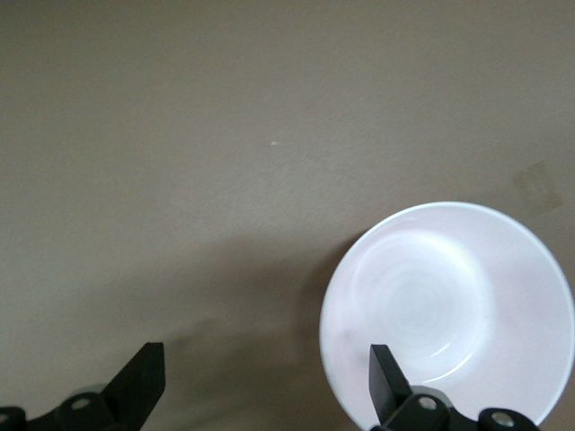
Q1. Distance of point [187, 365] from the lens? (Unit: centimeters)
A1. 19.6 cm

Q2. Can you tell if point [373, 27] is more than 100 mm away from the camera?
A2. Yes

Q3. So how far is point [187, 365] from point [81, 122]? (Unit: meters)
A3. 0.153 m

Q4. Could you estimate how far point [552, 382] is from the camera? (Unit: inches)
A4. 6.5 in

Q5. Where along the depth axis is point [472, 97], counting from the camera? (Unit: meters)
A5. 0.209 m

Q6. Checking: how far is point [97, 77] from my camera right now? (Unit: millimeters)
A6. 202 mm

